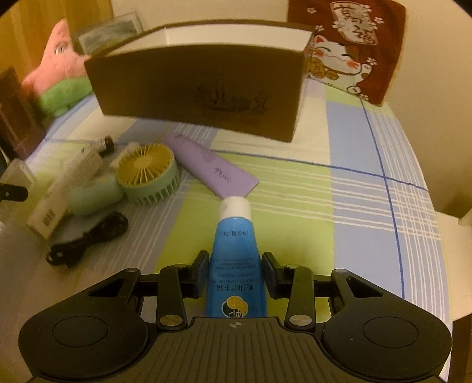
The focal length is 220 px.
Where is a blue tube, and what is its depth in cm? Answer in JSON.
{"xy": [236, 289], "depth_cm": 11.5}
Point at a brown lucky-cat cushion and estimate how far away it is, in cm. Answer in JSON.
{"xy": [357, 39], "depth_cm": 26.4}
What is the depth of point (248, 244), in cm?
13.8
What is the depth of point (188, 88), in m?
0.24
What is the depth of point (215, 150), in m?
0.26
